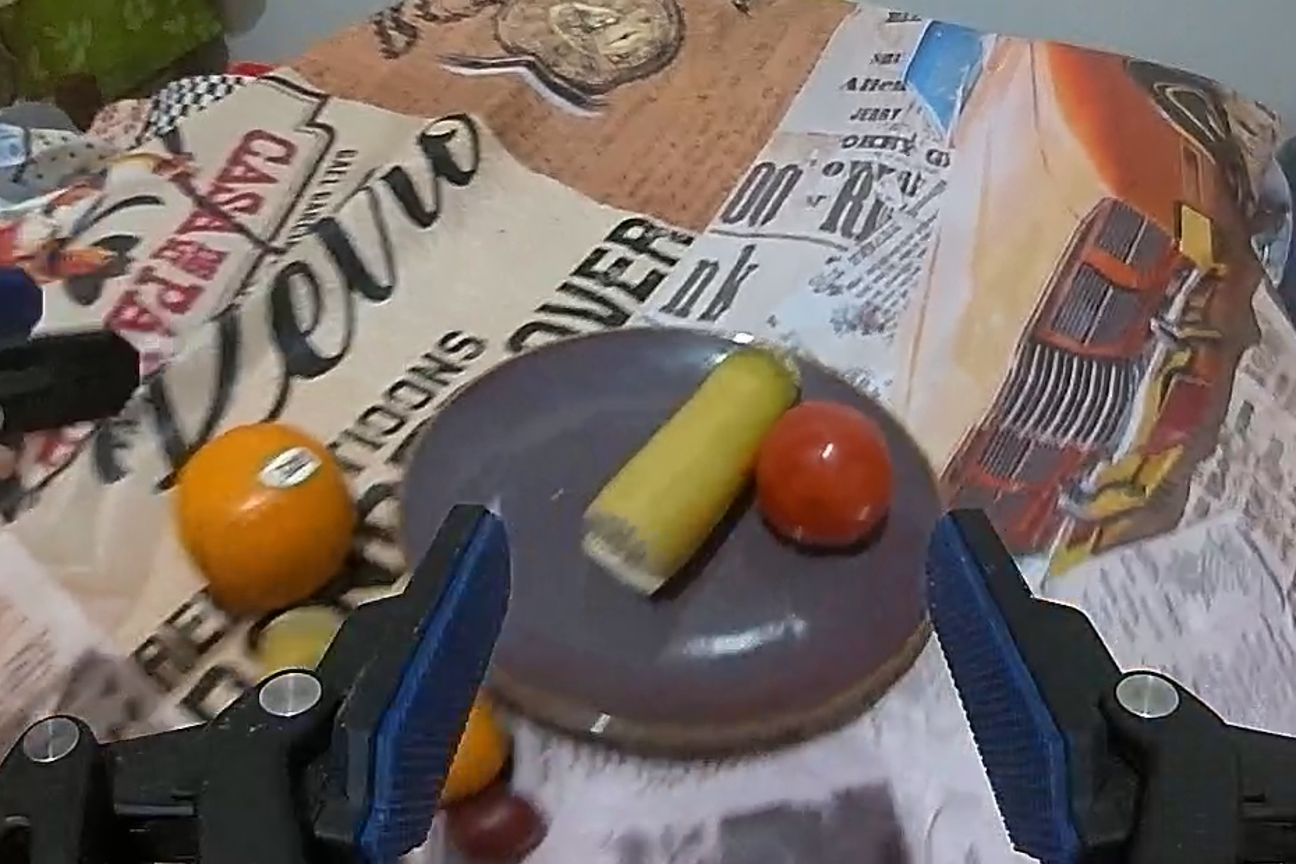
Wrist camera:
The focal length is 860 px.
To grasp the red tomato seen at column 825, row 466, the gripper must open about 4.8 centimeters.
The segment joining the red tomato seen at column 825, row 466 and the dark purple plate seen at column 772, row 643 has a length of 6.2 centimeters.
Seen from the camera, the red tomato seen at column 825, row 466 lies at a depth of 28.6 centimeters.
